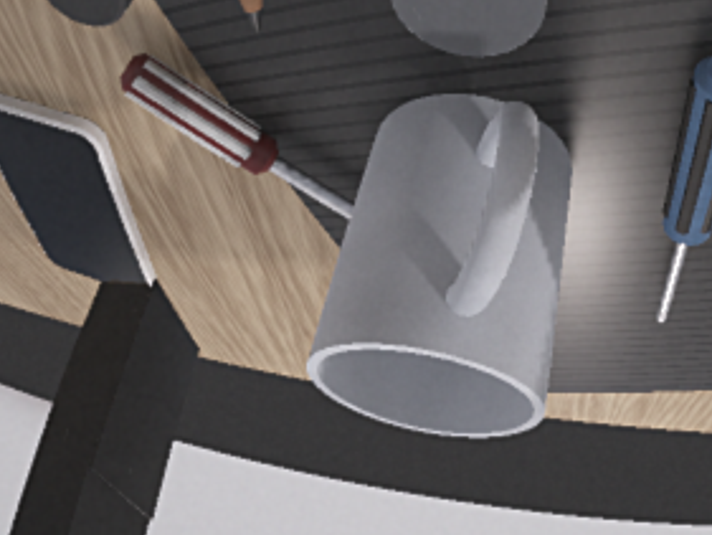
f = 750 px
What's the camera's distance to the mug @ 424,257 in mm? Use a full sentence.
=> Seen from the camera, the mug @ 424,257 lies at a depth of 198 millimetres.
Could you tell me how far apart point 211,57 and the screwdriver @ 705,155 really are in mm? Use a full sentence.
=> The actual distance between point 211,57 and the screwdriver @ 705,155 is close to 161 millimetres.
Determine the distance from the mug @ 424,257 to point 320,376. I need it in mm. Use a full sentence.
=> The distance from the mug @ 424,257 to point 320,376 is 52 millimetres.
